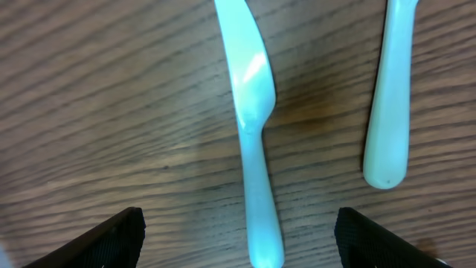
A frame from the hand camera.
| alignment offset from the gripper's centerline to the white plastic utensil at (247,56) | right 1 cm, up 5 cm |
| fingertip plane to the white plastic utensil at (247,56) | 6 cm |
